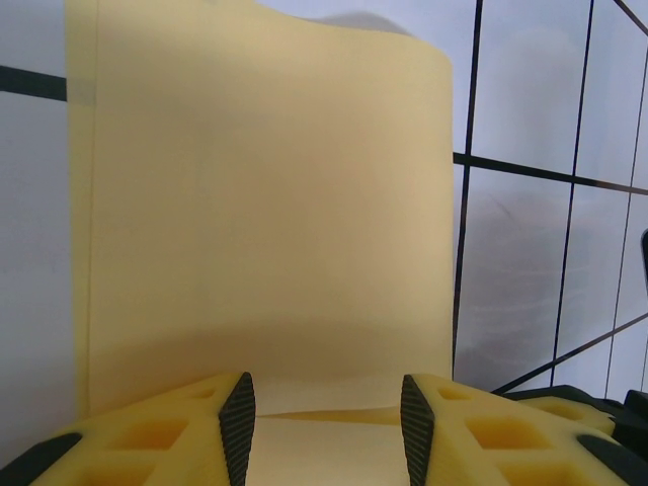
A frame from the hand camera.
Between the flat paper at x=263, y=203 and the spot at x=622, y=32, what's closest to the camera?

flat paper at x=263, y=203

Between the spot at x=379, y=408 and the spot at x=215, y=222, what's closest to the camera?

spot at x=215, y=222

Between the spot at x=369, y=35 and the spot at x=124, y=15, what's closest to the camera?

spot at x=124, y=15

